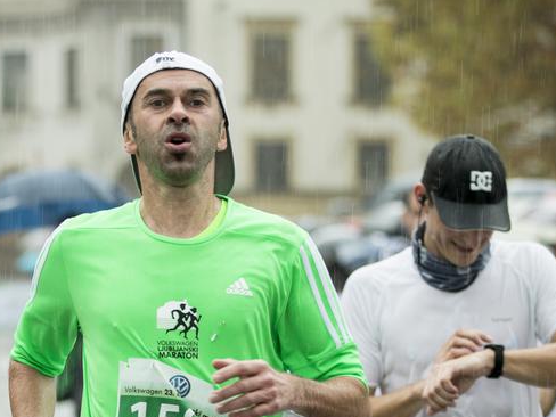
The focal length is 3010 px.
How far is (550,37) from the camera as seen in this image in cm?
4205

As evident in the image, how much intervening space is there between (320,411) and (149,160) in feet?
2.36

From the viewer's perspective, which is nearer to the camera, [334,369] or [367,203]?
[334,369]

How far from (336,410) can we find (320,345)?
0.27 meters

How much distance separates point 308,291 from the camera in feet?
22.4

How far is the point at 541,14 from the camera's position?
40826 mm

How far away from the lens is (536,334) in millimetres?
8677

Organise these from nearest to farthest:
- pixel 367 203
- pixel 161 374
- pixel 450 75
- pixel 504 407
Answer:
pixel 161 374 < pixel 504 407 < pixel 450 75 < pixel 367 203

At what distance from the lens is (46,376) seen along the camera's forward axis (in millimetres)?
7149

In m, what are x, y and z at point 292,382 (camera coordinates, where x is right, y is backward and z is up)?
(0.03, -6.28, -0.36)

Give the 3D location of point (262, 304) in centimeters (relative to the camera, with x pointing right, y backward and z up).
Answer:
(-3, -665, -21)

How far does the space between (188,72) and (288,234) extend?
43 centimetres

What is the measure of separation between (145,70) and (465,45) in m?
37.6

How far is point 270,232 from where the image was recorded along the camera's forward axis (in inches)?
269

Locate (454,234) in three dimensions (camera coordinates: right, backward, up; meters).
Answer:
(0.50, -8.49, -0.07)

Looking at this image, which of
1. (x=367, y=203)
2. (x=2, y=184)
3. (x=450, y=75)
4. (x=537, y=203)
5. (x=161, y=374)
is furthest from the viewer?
(x=367, y=203)

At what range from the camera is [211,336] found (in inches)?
258

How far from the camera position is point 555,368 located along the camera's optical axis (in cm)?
815

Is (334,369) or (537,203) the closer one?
(334,369)

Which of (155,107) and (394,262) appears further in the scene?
(394,262)

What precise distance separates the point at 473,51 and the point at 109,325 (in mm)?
37781

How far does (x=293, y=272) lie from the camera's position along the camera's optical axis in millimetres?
6815

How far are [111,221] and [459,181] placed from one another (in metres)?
1.70
